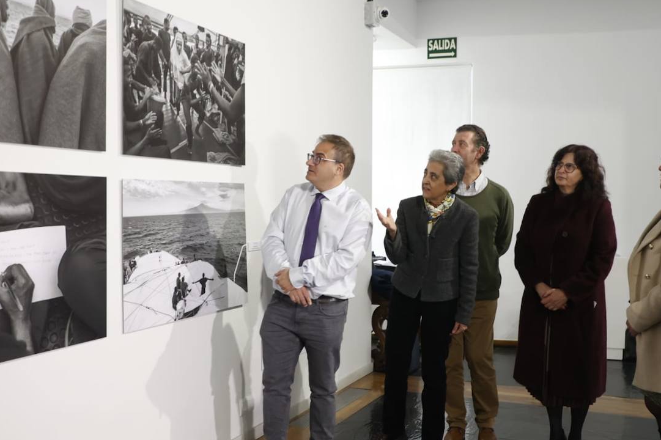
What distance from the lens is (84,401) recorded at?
8.82ft

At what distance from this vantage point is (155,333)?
3.09 m

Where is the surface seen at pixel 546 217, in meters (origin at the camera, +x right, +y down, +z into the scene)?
(1.07, -0.01, 3.42)

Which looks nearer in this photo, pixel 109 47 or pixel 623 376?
pixel 109 47

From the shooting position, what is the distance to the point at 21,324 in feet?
7.92

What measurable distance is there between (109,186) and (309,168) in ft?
3.07

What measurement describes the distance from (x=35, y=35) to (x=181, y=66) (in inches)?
33.4

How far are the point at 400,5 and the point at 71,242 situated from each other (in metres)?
4.69

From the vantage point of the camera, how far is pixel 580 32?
6.49 metres

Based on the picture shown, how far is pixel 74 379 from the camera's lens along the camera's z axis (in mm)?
2646

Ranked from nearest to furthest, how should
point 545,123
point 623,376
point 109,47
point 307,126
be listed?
1. point 109,47
2. point 307,126
3. point 623,376
4. point 545,123

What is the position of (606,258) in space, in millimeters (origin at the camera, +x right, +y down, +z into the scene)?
(1319, 185, 3283)

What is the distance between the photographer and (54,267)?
8.32ft

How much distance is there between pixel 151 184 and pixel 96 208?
357 mm

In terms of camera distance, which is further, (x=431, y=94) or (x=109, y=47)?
(x=431, y=94)

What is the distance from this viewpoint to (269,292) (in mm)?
4030

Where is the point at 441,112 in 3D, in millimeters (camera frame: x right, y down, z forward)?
(1113, -1078, 6982)

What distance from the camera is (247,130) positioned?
149 inches

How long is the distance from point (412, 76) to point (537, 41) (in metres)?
1.26

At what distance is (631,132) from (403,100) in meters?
2.21

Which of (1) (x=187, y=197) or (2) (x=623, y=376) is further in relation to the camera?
(2) (x=623, y=376)

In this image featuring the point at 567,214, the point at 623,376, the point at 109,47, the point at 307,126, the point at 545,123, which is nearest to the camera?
the point at 109,47

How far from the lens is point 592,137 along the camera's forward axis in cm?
647
